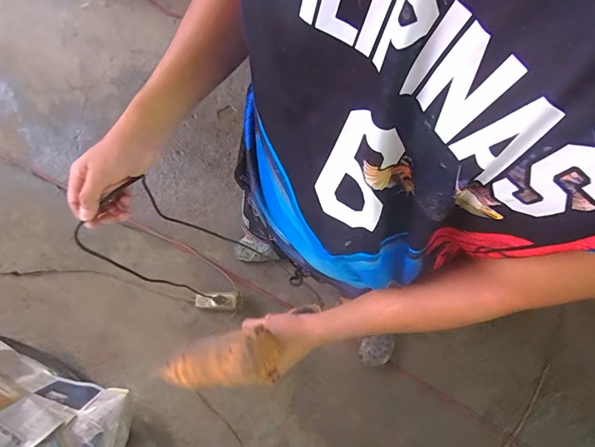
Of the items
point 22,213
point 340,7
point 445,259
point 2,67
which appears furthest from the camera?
point 2,67

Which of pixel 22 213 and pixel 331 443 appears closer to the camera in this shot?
pixel 331 443

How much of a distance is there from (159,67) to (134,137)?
0.282 ft

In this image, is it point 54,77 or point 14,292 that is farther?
point 54,77

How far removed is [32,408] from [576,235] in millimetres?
1073

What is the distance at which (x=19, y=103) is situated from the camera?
1470 mm

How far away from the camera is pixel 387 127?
0.828ft

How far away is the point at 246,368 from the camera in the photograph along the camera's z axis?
1.499 ft

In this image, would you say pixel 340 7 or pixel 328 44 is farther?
pixel 328 44

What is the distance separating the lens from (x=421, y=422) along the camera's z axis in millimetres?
1240

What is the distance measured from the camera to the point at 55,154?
4.779 ft

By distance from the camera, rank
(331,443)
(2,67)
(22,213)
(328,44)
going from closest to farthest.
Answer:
(328,44), (331,443), (22,213), (2,67)

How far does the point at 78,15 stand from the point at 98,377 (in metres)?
1.410

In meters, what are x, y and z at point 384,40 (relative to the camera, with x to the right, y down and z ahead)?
(0.051, -0.108, 0.225)

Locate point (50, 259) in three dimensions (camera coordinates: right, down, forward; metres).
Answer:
(-0.864, 0.127, 1.325)

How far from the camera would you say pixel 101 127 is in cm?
151.9

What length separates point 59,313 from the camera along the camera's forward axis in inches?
50.11

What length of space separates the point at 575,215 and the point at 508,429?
1367 millimetres

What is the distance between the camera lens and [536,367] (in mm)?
1308

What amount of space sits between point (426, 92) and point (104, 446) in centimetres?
106.8

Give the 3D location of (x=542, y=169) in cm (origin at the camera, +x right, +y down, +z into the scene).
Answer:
(12.8, -2.8, 19.7)

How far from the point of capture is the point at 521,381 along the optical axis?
4.269ft

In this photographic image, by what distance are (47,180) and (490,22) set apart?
160.4 cm
